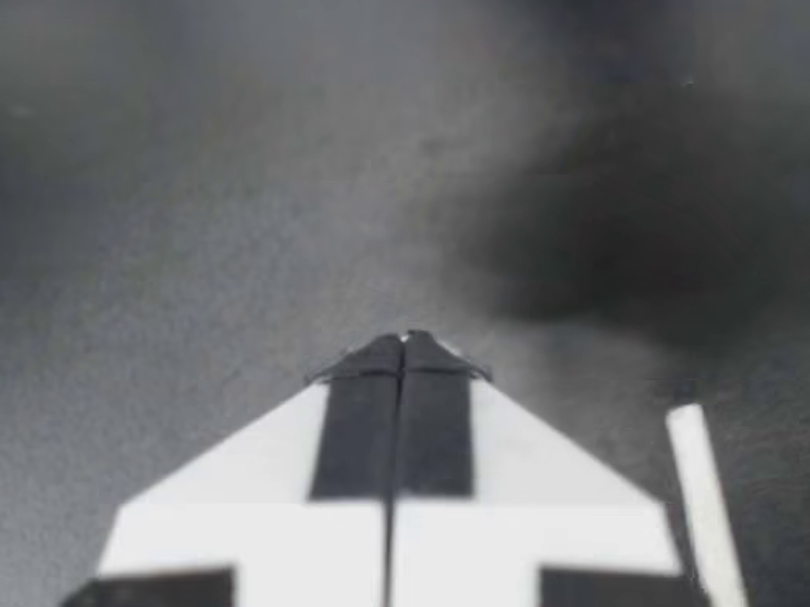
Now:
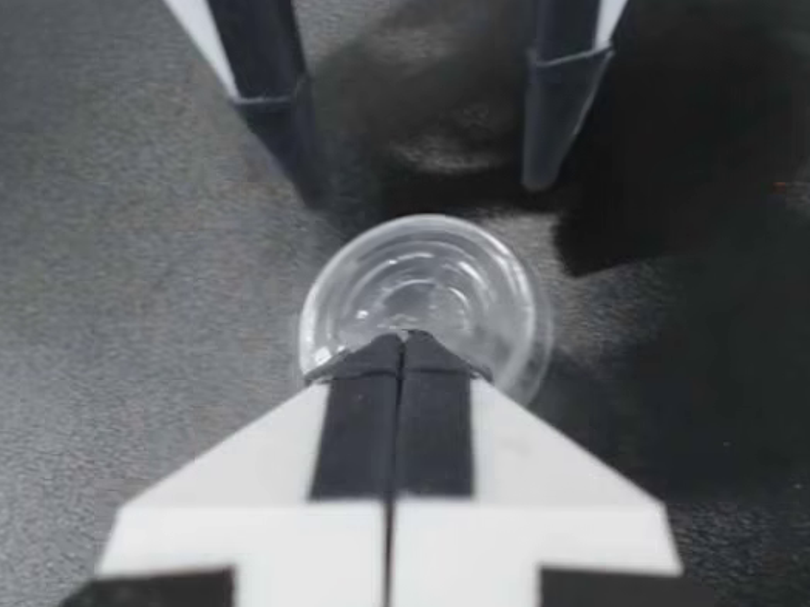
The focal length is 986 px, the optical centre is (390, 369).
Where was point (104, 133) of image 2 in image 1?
[193, 277]
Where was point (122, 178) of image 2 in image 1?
[205, 307]
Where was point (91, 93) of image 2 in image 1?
[185, 251]
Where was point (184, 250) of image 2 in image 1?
[246, 356]
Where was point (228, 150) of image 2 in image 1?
[279, 293]
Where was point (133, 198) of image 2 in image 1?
[212, 321]
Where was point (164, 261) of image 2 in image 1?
[232, 363]
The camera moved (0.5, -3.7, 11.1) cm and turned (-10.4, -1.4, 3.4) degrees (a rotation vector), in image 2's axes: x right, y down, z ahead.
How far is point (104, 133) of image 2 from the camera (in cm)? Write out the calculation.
In image 1: (193, 277)
Lens distortion: small
Without the rotation = (193, 277) rotated by (10.4, 1.4, -3.4) degrees = (201, 104)
Parallax in x = 201 - 104 = 97 px
Pixels from centre = 201 - 390 = -189 px
Depth = (focal length × move right - pixels from centre × move ahead) / parallax = (986 × 0.5 - (-189) × 11.1) / 97 = (493 - (-2097.9)) / 97 = 2590.9 / 97 = 26.7 cm
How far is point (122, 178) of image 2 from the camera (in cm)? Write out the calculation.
In image 1: (205, 307)
Lens distortion: small
Without the rotation = (205, 307) rotated by (10.4, 1.4, -3.4) degrees = (216, 135)
Parallax in x = 216 - 122 = 94 px
Pixels from centre = 216 - 390 = -174 px
Depth = (focal length × move right - pixels from centre × move ahead) / parallax = (986 × 0.5 - (-174) × 11.1) / 94 = (493 - (-1931.4)) / 94 = 2424.4 / 94 = 25.8 cm
